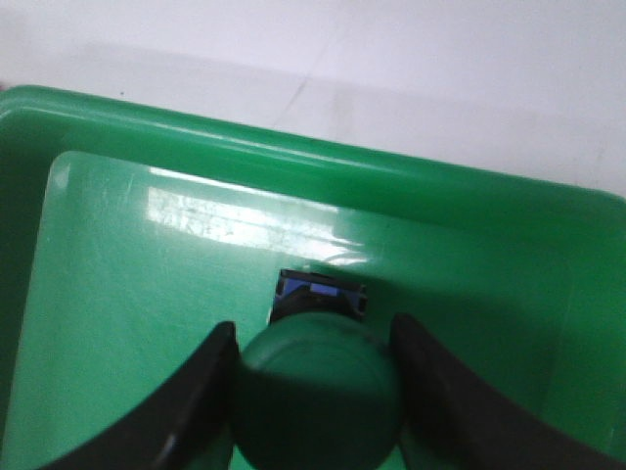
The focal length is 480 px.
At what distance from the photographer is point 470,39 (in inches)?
7.10

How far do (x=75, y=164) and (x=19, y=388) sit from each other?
0.100 meters

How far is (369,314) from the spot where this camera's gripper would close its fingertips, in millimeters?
75

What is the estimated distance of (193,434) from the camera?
0.073m

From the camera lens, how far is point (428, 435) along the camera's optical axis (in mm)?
84

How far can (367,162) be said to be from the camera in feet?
0.527

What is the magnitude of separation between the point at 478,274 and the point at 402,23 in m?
0.099

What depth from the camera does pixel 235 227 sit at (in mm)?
196

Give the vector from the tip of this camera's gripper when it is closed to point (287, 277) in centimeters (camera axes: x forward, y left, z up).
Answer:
(1.7, 0.9, 1.7)

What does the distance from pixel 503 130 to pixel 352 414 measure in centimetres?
13.0

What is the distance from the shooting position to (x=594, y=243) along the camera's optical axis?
0.516 ft

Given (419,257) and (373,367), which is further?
(419,257)

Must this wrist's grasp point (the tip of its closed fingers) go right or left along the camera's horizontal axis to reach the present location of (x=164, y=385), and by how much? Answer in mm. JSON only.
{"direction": "left", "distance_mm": 29}

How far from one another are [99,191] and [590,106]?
0.194m

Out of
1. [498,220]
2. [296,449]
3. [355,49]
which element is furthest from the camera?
[355,49]

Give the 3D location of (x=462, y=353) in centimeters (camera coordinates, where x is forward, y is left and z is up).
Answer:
(18.3, -5.7, -4.9)

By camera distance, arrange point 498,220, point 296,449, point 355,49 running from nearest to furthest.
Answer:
1. point 296,449
2. point 498,220
3. point 355,49

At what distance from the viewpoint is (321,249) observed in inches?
7.50

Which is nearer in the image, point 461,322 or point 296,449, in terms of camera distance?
point 296,449

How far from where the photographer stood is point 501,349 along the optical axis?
0.593 feet

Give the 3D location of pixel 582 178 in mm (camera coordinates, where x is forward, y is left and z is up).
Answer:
(175, -98, 16)

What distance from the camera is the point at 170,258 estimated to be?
200mm

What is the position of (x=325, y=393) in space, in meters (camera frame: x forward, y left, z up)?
(0.090, -0.003, -0.031)

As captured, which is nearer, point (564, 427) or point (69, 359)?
point (564, 427)

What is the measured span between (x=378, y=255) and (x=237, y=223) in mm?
58

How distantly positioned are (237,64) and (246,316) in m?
0.102

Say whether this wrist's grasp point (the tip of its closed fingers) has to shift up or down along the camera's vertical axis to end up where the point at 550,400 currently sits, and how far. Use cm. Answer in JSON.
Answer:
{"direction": "down", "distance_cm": 3.2}
